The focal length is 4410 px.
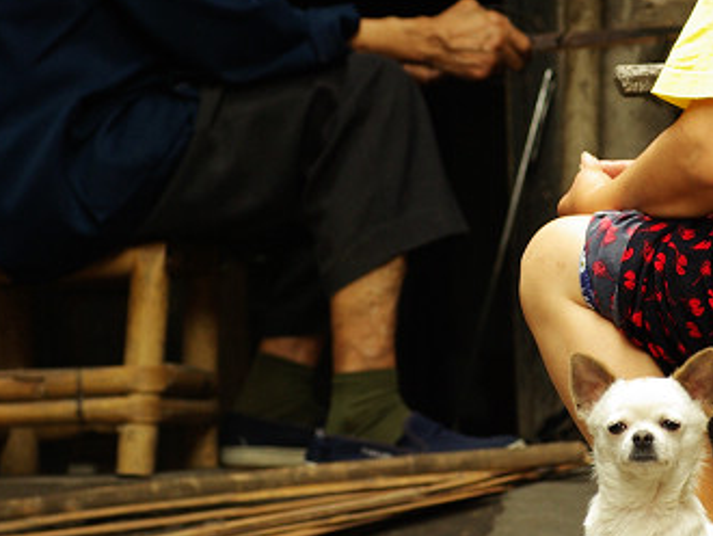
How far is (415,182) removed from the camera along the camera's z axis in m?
9.66

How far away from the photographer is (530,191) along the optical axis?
35.3 feet

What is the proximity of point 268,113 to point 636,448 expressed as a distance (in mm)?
4522

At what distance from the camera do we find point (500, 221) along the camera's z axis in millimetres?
13696

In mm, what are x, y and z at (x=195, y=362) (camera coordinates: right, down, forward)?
(-372, 217, 10219)

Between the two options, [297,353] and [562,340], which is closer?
[562,340]

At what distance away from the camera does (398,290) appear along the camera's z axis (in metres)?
9.64

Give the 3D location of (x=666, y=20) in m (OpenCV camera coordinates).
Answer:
(0.65, -0.52, 9.26)

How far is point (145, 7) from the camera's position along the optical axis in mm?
9586

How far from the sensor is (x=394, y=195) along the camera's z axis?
9.60 meters

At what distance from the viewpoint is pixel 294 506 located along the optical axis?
8.80 meters

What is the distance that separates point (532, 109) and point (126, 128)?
1573 millimetres

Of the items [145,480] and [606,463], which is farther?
[145,480]

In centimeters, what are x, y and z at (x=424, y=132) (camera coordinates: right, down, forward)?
(15, -30, 975)

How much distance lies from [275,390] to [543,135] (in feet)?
3.05

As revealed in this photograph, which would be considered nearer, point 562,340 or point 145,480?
point 562,340

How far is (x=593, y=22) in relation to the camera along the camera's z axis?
34.2ft

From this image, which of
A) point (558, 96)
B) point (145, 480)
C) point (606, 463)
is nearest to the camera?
point (606, 463)

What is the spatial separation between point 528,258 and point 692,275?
467 mm

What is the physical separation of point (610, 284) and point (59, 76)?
3.96 meters

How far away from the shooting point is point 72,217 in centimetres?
943

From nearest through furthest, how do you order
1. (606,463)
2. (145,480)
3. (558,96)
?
(606,463) < (145,480) < (558,96)

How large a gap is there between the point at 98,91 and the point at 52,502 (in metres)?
1.13
